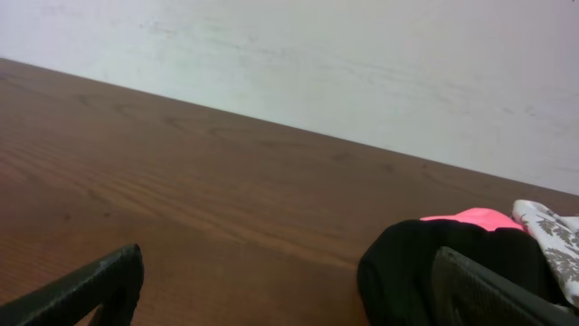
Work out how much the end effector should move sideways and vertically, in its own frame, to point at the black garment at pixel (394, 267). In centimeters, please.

right by 10.1 cm, down by 13.5 cm

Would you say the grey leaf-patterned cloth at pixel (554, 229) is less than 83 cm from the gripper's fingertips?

yes

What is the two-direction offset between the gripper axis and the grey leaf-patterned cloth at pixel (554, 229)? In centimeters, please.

right by 27.8 cm, down by 11.9 cm

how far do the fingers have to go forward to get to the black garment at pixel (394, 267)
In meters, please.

0.139 m

